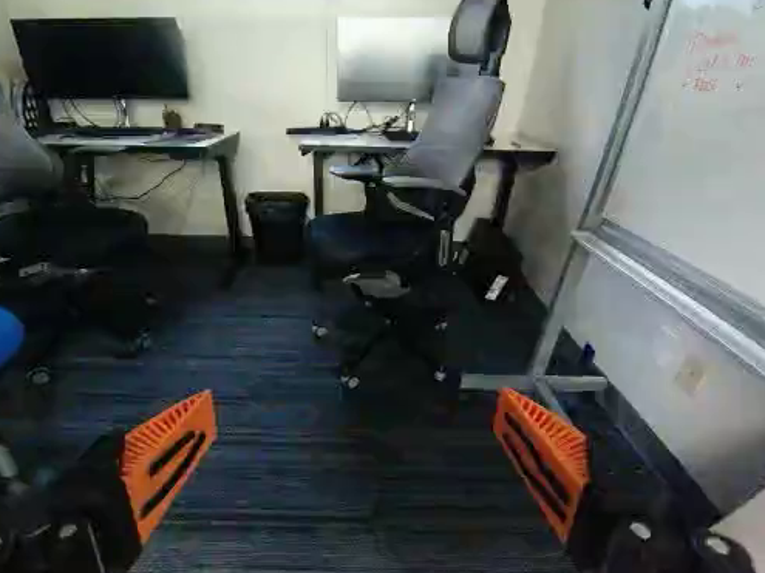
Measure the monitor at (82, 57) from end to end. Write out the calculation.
Physical span ≈ 80.5 cm
Edges: (22, 57), (184, 57)
Apparent span = 184 - 22 = 162 px
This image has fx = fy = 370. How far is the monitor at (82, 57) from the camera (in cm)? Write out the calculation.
Depth = focal length · physical span / apparent span = 370 · 80.5 / 162 = 183.9 cm
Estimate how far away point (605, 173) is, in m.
0.953
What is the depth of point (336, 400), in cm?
135.4
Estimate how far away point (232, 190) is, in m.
2.244
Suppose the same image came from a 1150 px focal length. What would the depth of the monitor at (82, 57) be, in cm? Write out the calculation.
Depth = focal length · physical span / apparent span = 1150 · 80.5 / 162 = 571.5 cm
